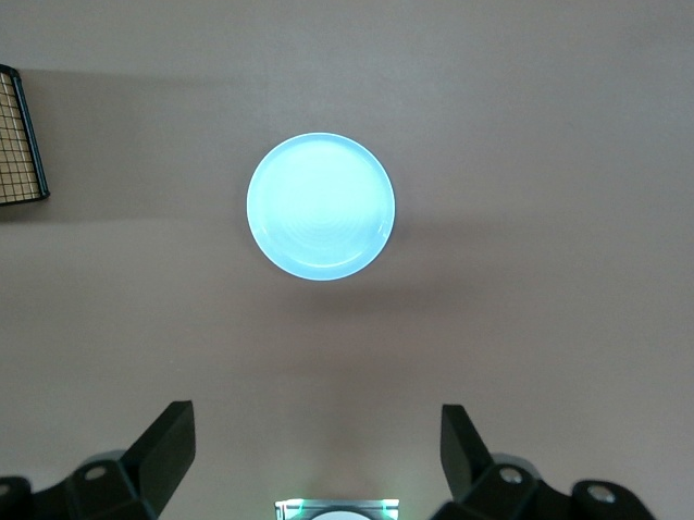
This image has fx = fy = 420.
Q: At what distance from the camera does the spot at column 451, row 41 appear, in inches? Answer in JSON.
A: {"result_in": 19.3}
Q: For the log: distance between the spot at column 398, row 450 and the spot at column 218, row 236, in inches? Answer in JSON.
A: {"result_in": 16.1}
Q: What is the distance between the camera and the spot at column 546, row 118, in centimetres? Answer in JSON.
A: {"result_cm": 50.7}
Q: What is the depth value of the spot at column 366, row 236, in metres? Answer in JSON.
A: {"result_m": 0.550}
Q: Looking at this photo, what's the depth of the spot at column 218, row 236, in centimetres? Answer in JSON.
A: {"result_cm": 55.6}
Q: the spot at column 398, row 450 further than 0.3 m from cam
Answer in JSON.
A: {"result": true}
